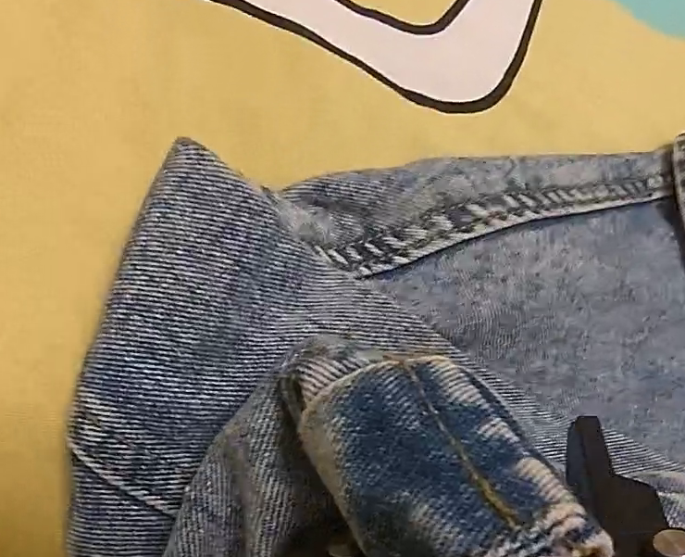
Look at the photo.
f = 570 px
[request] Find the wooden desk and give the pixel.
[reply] No wooden desk visible
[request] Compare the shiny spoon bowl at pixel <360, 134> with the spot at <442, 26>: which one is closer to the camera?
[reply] Not in this picture
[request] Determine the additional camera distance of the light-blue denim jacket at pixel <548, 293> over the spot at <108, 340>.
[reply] 0.048 metres
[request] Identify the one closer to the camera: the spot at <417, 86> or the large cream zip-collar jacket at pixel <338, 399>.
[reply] Large cream zip-collar jacket not visible
